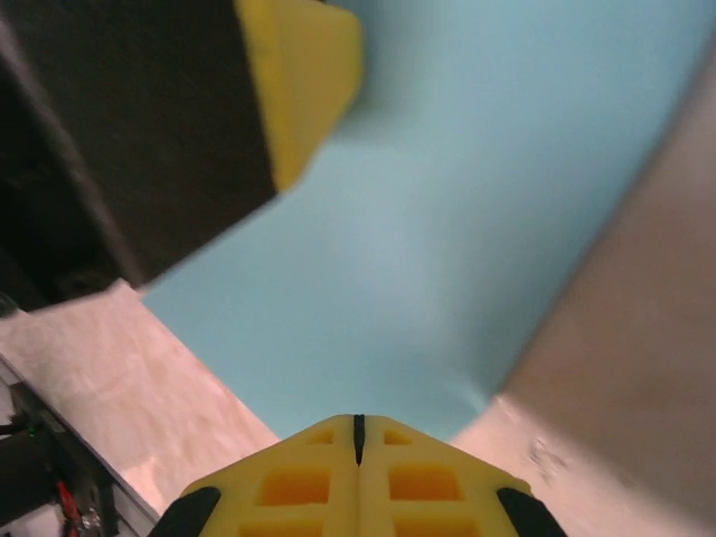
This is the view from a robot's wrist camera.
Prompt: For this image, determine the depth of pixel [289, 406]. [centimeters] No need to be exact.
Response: 16cm

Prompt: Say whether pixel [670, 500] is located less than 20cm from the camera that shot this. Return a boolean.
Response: true

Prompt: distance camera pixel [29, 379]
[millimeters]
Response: 403mm

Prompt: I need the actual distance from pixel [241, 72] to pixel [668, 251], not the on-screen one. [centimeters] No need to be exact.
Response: 8cm

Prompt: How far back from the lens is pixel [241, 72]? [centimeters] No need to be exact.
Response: 7cm

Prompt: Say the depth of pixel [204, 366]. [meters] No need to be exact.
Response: 0.19m

